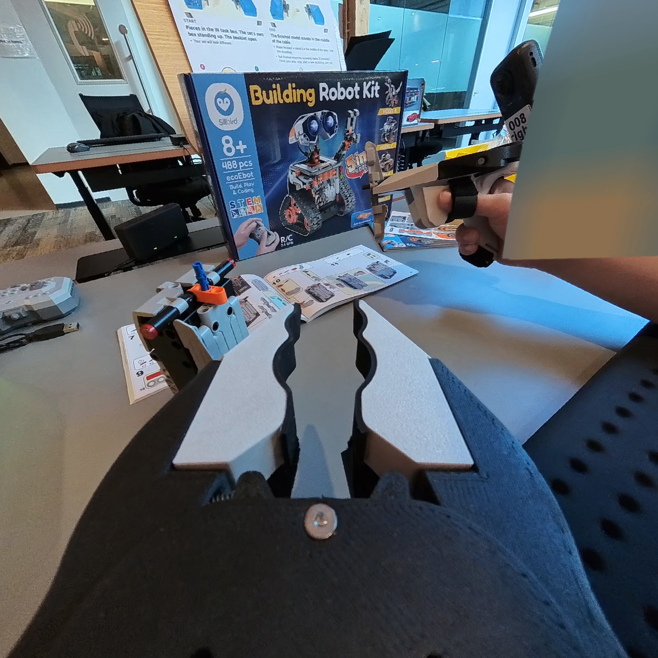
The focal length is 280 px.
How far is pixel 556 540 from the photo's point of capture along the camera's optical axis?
5.1 cm

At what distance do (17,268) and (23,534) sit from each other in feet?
1.631

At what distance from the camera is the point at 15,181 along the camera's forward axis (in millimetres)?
4124

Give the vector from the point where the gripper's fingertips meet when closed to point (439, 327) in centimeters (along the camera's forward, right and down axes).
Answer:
(14.6, 12.1, 1.2)

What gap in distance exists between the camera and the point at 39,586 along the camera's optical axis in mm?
148

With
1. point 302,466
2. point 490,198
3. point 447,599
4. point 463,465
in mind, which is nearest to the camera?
point 447,599

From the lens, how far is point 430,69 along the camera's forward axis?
4530 mm

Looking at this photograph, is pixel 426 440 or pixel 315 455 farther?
pixel 315 455

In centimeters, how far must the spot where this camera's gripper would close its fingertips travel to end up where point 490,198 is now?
21.8

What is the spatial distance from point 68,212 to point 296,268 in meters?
4.441

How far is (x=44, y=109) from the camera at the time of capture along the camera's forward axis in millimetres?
2917

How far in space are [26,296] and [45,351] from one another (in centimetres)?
8.1

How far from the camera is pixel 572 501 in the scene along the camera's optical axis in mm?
149

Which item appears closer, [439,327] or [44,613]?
[44,613]

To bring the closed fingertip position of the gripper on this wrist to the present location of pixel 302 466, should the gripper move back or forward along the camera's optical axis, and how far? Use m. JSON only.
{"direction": "forward", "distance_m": 0.038}

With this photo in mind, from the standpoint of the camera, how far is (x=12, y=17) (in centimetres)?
255.6

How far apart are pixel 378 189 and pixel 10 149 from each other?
22.292ft

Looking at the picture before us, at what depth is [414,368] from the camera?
90 millimetres

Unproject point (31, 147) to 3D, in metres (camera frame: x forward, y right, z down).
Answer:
(3.004, -3.242, -1.971)

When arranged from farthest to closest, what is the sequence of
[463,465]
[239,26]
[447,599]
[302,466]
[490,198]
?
[239,26]
[490,198]
[302,466]
[463,465]
[447,599]

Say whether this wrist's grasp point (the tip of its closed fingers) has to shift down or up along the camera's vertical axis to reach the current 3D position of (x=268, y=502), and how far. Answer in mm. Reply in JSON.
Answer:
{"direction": "down", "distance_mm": 48}

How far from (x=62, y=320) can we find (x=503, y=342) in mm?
506

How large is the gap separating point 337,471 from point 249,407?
13.6 cm

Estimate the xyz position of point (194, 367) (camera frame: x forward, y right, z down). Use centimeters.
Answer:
(16.7, -8.1, 2.4)

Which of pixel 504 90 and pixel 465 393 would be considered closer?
pixel 465 393

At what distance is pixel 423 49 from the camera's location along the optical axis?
4.295 metres

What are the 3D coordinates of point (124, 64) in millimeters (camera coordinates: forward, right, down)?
(3021, -2241, -2893)
